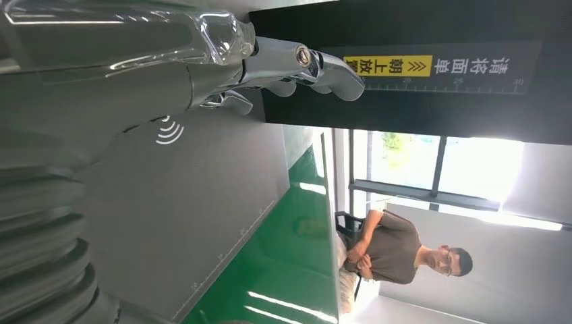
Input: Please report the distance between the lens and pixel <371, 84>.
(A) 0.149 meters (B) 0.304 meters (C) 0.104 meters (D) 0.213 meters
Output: B
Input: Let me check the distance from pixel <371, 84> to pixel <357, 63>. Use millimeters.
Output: 26 millimeters
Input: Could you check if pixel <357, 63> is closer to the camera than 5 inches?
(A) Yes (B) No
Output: B
